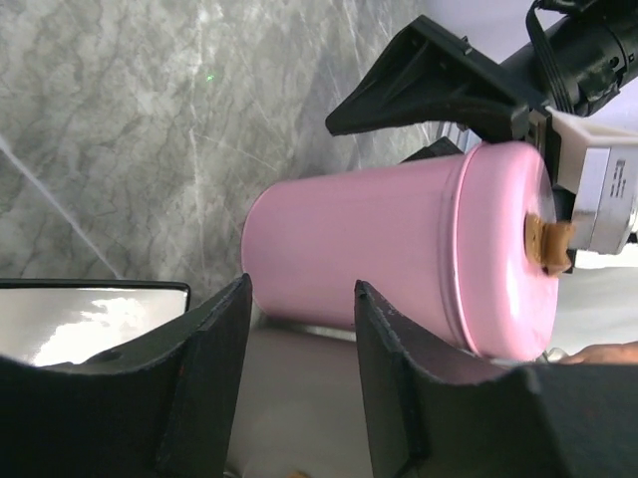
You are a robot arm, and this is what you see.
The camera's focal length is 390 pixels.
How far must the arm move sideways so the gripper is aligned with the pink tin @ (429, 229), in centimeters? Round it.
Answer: 6 cm right
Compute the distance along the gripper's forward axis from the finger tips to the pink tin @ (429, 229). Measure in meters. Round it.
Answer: 0.04 m
